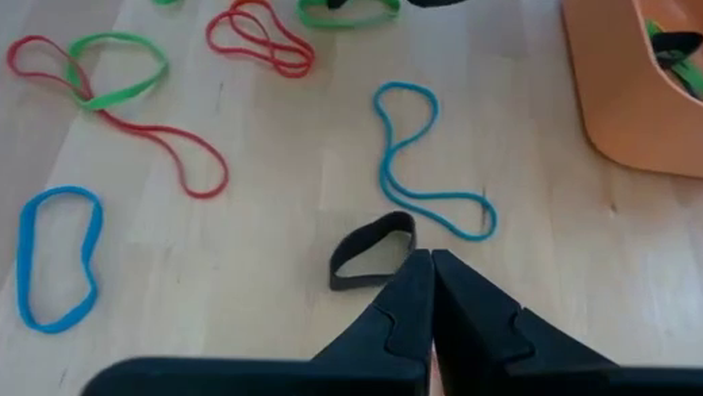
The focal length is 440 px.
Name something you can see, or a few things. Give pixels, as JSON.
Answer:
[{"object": "black band", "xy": [372, 249]}, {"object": "blue band", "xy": [385, 172]}]

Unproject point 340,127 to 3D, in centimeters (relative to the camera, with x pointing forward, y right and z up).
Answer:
(26.8, -0.7, 4.3)

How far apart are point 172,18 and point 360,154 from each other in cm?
15.4

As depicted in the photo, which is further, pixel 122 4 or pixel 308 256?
pixel 122 4

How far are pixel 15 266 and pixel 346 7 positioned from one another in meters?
0.249

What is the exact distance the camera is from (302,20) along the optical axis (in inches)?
11.82

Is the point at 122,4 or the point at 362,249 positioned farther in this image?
the point at 122,4

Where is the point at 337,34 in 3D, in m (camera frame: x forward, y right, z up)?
(0.300, -0.009, 0.112)

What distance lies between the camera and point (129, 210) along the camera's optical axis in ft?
0.757

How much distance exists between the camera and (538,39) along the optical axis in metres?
0.323

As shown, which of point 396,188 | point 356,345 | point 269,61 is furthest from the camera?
point 269,61

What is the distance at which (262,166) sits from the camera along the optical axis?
25.0 centimetres

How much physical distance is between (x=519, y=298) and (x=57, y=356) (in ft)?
0.737

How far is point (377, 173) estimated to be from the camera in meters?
0.257

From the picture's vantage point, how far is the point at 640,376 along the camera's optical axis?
0.107 ft

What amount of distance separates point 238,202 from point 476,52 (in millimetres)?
198

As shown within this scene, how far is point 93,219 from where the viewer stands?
22.6 cm

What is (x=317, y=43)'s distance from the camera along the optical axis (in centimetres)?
29.4
